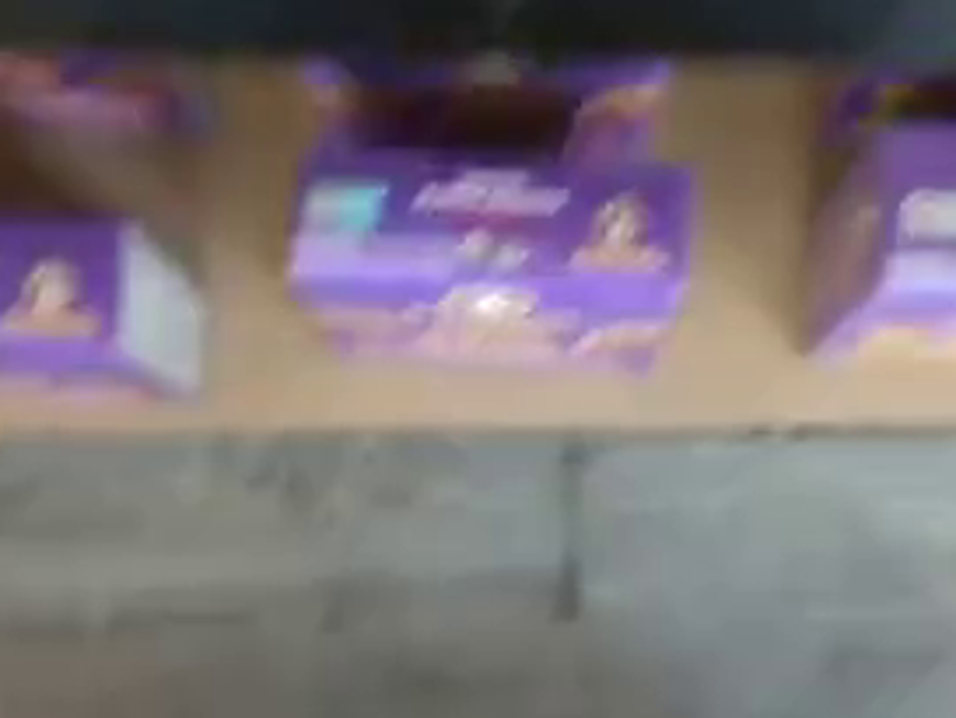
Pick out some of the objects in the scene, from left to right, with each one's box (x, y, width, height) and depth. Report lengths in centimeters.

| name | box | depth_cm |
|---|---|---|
| purple box | [291, 151, 402, 220] | 74.9 |
| purple box | [305, 56, 367, 109] | 86.0 |

